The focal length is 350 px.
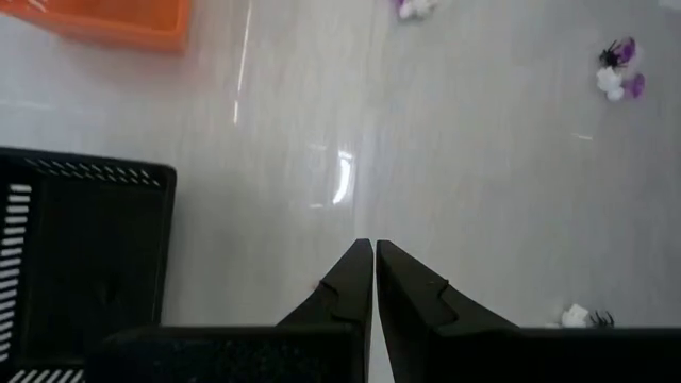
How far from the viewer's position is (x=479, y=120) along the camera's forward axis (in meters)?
0.312

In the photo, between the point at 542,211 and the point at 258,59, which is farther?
the point at 542,211

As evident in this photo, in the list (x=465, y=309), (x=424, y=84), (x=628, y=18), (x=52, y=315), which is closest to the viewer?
(x=465, y=309)

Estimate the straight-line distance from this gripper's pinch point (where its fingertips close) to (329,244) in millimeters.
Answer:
175

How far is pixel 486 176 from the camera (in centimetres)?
31.3

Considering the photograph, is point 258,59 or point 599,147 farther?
point 599,147

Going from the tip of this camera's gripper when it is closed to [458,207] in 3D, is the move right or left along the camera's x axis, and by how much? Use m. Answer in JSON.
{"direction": "right", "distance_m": 0.092}

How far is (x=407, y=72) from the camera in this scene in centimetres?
29.8

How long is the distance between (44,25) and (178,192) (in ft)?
0.422

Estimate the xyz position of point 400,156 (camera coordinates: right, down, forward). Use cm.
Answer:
(4.9, -3.3, 29.6)

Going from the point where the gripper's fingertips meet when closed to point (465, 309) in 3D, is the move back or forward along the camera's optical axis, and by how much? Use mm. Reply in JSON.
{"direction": "back", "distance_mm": 45}

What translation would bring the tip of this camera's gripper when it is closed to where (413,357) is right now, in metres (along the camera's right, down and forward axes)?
(0.004, 0.013, -0.041)

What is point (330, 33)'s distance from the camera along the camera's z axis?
28.5cm

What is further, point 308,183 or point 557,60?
point 557,60

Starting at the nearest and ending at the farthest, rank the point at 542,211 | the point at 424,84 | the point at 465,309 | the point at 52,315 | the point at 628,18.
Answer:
the point at 465,309 → the point at 52,315 → the point at 424,84 → the point at 542,211 → the point at 628,18

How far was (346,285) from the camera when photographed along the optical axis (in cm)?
7.3

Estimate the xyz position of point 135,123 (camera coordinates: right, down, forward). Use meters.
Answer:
(-0.154, -0.053, 0.254)

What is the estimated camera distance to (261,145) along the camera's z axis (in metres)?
0.272

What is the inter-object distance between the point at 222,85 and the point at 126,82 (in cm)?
6.9

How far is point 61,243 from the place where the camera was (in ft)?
0.779

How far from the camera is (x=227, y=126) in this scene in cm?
26.7

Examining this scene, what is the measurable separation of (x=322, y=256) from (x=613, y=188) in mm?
299

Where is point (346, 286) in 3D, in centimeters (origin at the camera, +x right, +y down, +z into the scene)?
(0.1, 1.9, 7.3)

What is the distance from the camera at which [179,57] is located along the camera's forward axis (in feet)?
0.856

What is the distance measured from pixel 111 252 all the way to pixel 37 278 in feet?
0.157

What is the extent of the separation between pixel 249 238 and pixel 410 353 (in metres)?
0.217

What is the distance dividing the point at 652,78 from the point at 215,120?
43.4 cm
